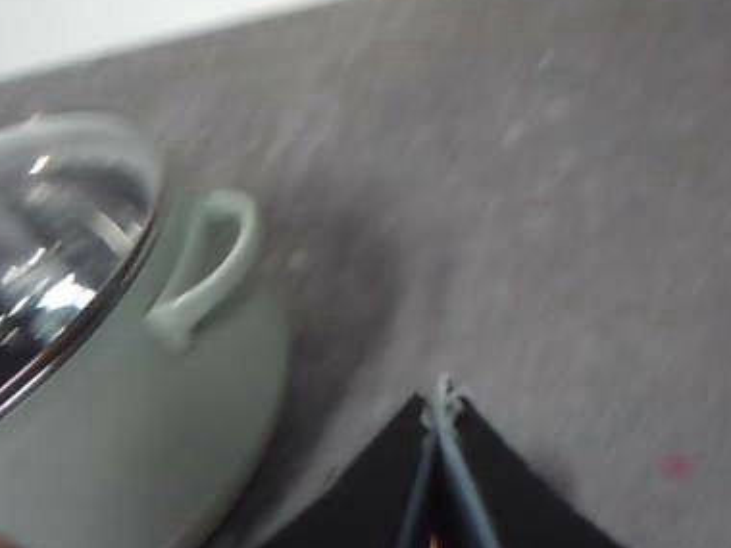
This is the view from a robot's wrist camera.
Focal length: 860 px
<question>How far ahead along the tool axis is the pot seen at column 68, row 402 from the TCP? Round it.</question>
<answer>7 in</answer>
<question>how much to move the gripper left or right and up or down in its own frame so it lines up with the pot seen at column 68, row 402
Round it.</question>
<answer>5 in left and 4 in down</answer>
